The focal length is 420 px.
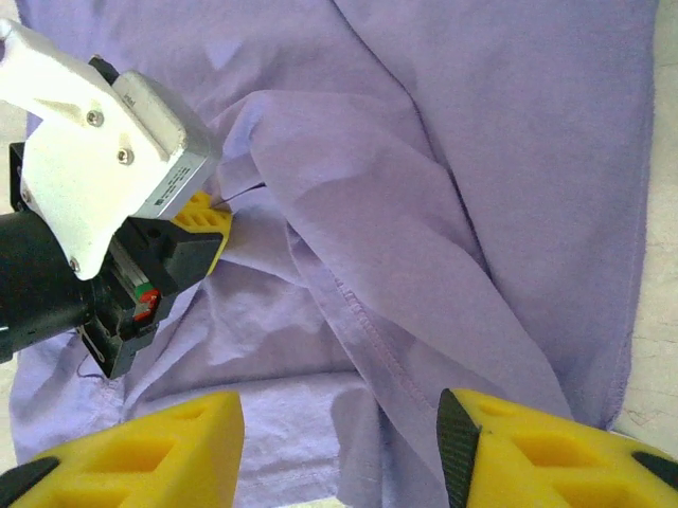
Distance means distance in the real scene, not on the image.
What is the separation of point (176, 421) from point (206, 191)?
198mm

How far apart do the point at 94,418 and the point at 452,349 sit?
0.27 m

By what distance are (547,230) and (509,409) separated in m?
0.15

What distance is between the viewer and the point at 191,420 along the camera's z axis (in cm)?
7.6

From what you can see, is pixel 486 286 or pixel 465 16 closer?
pixel 486 286

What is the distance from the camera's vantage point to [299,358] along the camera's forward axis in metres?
0.25

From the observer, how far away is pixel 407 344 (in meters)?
0.22

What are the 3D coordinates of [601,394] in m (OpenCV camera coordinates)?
(0.123, 0.064, 0.189)

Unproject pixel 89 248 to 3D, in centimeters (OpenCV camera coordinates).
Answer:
(-9.6, -0.3, 16.2)

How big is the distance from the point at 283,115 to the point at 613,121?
0.16m

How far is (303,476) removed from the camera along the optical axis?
24.0 cm

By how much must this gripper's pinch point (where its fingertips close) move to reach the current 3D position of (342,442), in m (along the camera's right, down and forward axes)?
(0.003, 0.071, 0.141)

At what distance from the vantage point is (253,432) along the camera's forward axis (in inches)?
10.01

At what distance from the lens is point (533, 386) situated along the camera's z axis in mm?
181

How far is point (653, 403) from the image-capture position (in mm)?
182

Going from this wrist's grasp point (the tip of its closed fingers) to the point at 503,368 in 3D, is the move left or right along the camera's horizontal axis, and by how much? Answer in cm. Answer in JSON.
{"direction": "right", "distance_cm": 7.4}

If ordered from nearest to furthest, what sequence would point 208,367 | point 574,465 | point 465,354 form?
point 574,465
point 465,354
point 208,367

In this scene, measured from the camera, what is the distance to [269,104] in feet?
0.75

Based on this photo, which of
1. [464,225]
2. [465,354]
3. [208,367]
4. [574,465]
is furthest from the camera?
[208,367]

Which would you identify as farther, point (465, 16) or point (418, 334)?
point (465, 16)

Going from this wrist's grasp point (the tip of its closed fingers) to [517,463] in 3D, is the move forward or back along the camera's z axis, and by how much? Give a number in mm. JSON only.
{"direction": "back", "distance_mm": 31}

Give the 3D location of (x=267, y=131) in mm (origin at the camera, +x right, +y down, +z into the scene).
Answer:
(-36, -67, 226)

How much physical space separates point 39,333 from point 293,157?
0.14m

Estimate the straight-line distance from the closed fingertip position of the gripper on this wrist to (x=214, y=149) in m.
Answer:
0.11

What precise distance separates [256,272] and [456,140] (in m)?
0.14

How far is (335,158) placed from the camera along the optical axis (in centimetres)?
21.7

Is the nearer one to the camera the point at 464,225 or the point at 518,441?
the point at 518,441
